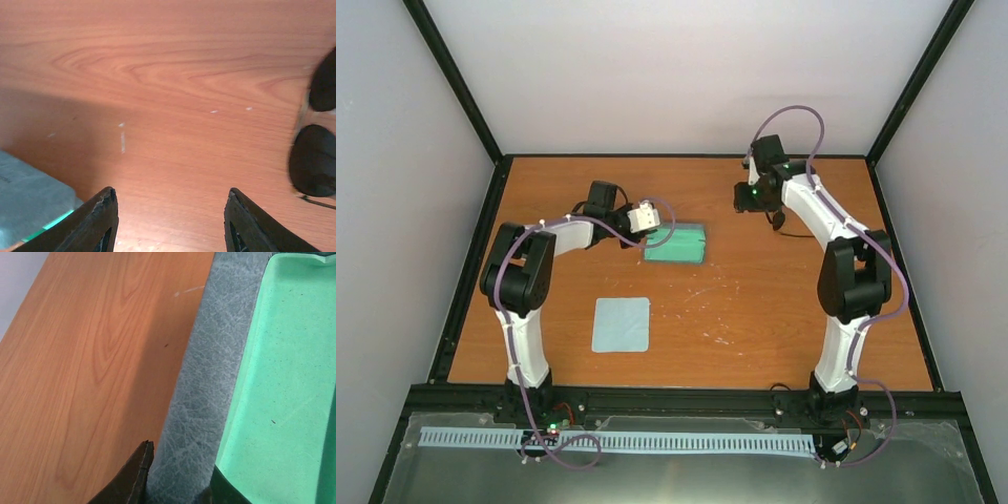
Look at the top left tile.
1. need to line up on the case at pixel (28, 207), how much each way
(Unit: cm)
10.9 centimeters to the left, 5.5 centimeters down
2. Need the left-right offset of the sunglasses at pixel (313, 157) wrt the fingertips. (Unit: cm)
12.9 centimeters to the right
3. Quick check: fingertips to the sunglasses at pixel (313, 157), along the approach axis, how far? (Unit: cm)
8.0 centimeters
